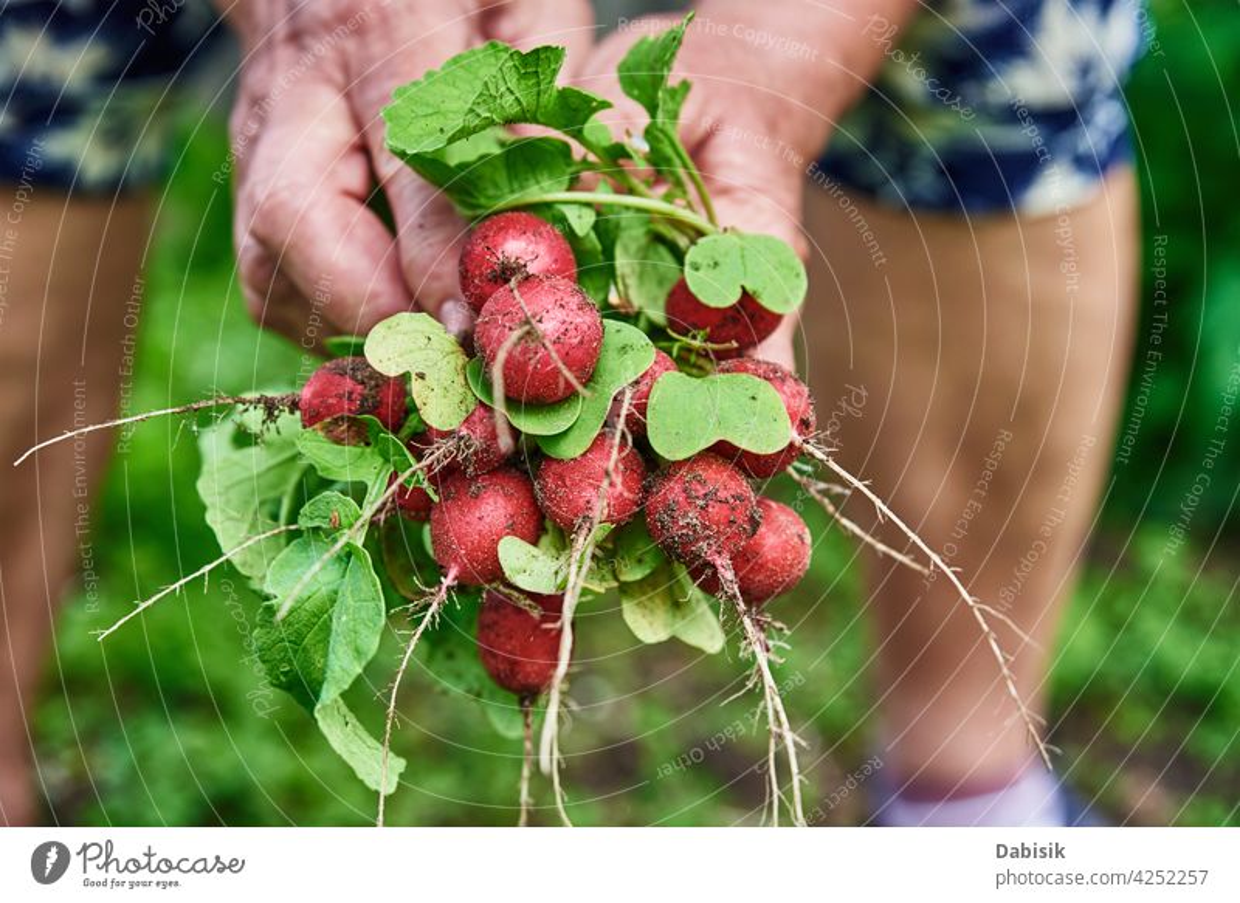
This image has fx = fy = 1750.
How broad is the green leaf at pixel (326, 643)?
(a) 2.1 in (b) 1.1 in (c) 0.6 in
b
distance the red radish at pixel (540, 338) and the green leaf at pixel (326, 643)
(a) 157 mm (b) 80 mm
b
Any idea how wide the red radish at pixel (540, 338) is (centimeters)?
2.6 cm
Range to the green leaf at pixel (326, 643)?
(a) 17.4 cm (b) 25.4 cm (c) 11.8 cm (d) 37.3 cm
d
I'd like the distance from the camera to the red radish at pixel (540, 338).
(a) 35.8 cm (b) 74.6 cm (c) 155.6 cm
a
